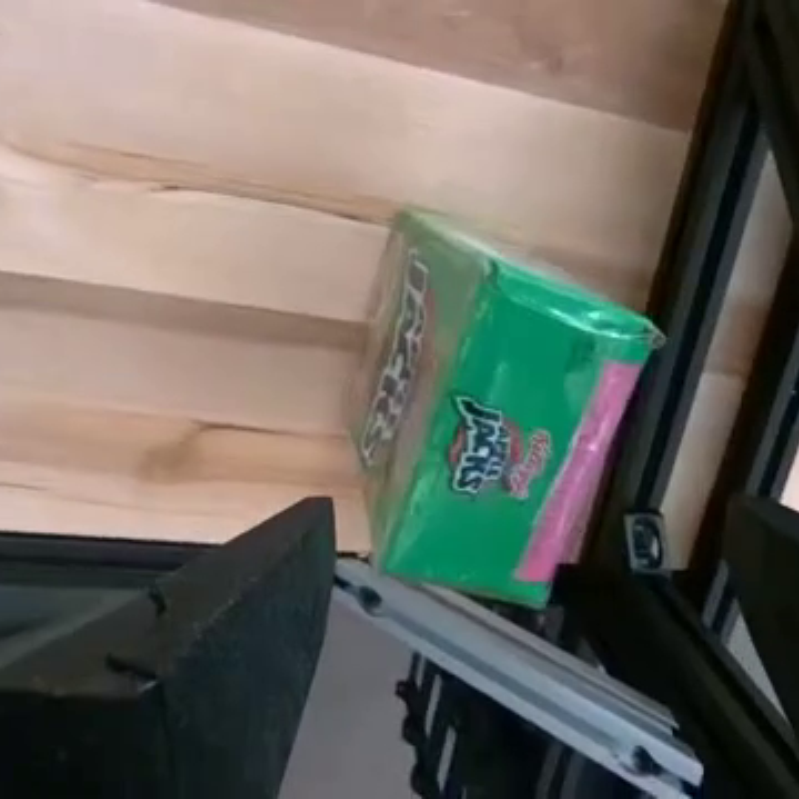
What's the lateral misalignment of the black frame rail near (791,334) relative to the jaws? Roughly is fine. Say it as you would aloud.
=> Twelve centimetres to the right.
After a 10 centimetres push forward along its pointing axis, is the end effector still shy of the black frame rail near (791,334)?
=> Yep.
